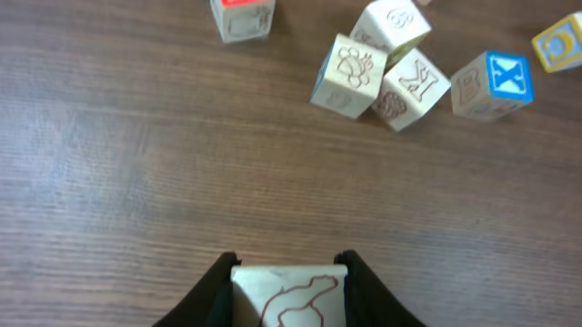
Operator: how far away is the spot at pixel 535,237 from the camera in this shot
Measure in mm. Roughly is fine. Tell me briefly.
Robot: Close to 188 millimeters.
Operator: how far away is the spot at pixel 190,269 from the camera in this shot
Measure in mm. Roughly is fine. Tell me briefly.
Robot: Close to 148 millimeters.
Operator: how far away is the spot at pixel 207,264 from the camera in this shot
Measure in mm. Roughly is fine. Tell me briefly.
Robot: Close to 150 millimeters.
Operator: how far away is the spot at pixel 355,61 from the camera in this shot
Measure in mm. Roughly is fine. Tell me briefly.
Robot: Close to 158 millimeters.
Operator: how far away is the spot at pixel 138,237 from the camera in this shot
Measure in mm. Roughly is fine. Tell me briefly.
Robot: Close to 147 millimeters.
